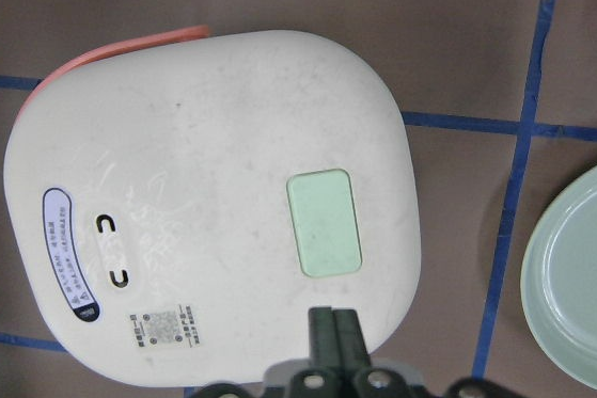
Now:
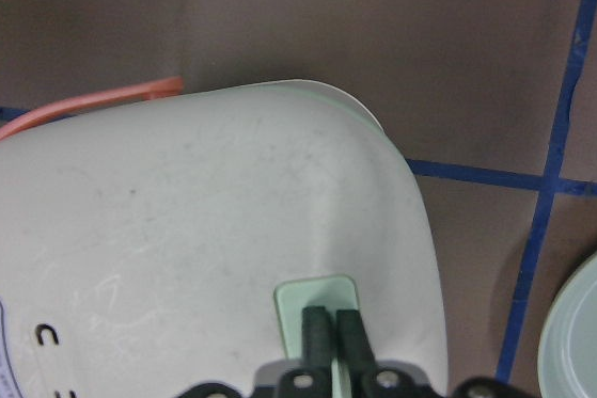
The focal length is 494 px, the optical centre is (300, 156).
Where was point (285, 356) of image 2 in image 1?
[294, 235]
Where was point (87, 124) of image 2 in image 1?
[135, 57]
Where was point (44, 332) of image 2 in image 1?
[103, 221]
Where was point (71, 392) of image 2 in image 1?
[123, 271]
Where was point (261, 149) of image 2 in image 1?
[274, 68]
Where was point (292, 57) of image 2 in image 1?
[294, 22]
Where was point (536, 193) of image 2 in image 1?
[515, 137]
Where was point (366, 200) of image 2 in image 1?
[357, 105]
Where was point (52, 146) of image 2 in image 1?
[109, 74]
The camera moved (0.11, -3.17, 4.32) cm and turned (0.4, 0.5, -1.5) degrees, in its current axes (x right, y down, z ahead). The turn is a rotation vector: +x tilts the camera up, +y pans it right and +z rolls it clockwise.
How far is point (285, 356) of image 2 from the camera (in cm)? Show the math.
Match in image 1: (294, 235)
Lens distortion: small
Corrected for the turn = (294, 235) rotated by (-0.4, -0.5, 1.5) degrees = (288, 238)
Disparity in y = 238 - 356 = -118 px
Pixels from centre = 238 - 156 = 82 px
Depth = (focal length × move down - pixels from centre × move ahead) / disparity = (494 × (-3.17) - 82 × 4.32) / (-118) = (-1565.98 - 354.24) / (-118) = -1920.22 / (-118) = 16.3 cm
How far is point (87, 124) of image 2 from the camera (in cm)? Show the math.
Match in image 1: (135, 57)
Lens distortion: small
Corrected for the turn = (135, 57) rotated by (-0.4, -0.5, 1.5) degrees = (133, 56)
Disparity in y = 56 - 124 = -68 px
Pixels from centre = 56 - 156 = -100 px
Depth = (focal length × move down - pixels from centre × move ahead) / disparity = (494 × (-3.17) - (-100) × 4.32) / (-68) = (-1565.98 - (-432)) / (-68) = -1133.98 / (-68) = 16.7 cm
